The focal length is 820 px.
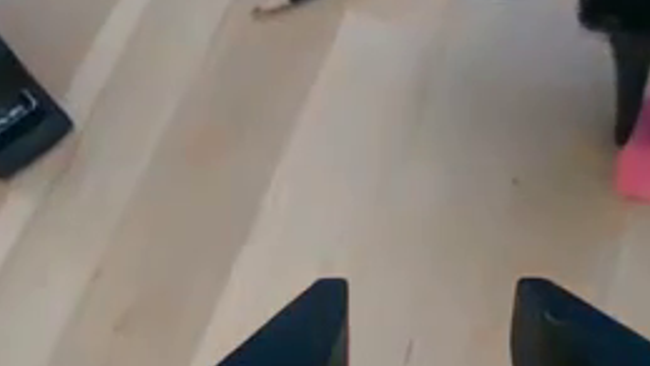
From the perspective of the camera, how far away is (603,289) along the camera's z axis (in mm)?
317

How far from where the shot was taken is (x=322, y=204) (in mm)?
327

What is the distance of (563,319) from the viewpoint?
0.089 metres

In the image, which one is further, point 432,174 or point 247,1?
point 247,1

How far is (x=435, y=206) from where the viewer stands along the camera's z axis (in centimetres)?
32.9

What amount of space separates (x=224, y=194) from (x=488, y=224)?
0.107 m

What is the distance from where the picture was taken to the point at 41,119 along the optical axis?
1.063 feet

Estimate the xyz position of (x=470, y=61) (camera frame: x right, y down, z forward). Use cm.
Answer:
(6.4, -5.3, 35.5)

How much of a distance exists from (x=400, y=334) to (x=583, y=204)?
95 mm

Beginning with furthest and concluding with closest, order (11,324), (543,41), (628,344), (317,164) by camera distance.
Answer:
(543,41) > (317,164) > (11,324) > (628,344)

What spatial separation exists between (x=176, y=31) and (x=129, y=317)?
0.126 meters

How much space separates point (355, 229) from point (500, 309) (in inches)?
2.55

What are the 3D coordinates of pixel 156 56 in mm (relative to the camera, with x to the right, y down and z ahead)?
(-71, -54, 350)

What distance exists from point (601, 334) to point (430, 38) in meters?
0.285

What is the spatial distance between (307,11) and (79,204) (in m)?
0.128

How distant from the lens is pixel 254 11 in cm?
35.9

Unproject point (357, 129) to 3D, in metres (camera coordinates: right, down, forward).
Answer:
(0.014, -0.022, 0.340)

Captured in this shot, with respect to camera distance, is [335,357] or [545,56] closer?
[335,357]

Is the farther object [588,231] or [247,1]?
[247,1]

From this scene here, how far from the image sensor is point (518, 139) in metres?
0.341

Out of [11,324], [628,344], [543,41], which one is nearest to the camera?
[628,344]

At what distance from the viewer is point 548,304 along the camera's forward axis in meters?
0.094

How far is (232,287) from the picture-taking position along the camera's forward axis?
0.313 metres
